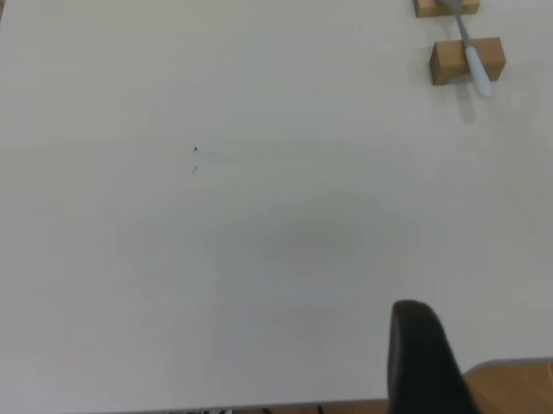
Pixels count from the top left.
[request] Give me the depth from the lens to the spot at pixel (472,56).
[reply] 52.4 cm
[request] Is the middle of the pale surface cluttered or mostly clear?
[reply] Mostly clear
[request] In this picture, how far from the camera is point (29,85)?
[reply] 60.1 cm
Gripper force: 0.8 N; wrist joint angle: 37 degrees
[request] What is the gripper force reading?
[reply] The gripper force reading is 0.8 N.
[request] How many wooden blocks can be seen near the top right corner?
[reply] There are two wooden blocks.
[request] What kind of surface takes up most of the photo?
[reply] A plain, pale tabletop
